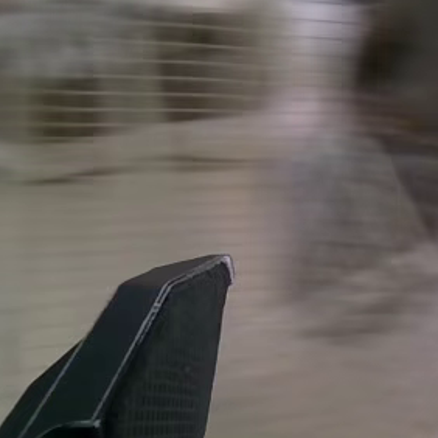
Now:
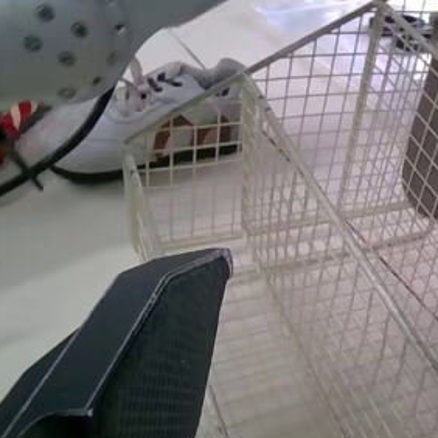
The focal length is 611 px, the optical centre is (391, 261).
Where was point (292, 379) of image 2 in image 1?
hidden
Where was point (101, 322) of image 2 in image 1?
on the gripper
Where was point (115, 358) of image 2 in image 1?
on the gripper
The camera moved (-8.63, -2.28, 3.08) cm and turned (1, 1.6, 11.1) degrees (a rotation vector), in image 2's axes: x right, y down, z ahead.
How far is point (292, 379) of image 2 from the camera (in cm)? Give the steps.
In image 1: hidden, so can't triangulate
Depth by eye ~ 31.8 cm
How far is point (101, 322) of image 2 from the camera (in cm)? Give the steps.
In image 1: it moves with the camera, so can't triangulate
Depth by eye ~ 6.9 cm
